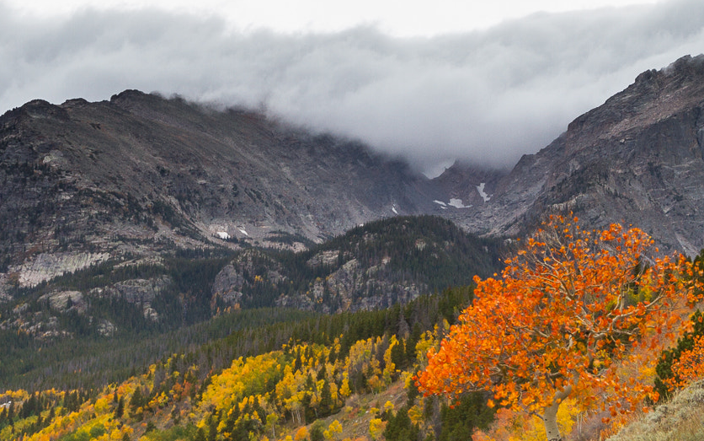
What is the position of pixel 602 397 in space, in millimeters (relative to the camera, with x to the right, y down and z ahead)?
(10595, 7728, 31275)

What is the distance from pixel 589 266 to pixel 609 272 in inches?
17.4

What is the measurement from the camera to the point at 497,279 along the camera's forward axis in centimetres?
1626

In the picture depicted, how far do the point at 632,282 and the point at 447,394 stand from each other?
4.68 metres

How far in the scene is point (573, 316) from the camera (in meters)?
15.1

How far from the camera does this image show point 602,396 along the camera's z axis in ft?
104

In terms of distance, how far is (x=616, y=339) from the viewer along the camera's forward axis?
1560 centimetres

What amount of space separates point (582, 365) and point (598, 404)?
521cm

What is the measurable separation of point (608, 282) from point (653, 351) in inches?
798

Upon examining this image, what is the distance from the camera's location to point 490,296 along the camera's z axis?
615 inches

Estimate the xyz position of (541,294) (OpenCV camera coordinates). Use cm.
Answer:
(393, 164, 1543)

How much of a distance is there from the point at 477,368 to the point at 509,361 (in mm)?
700

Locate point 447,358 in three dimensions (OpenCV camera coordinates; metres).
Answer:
(2.00, 3.04, 15.43)

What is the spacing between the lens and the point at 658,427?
1804 cm

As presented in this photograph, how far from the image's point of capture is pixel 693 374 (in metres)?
29.6

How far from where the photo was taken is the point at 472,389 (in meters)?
15.4

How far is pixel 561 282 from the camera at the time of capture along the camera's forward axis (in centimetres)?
1536
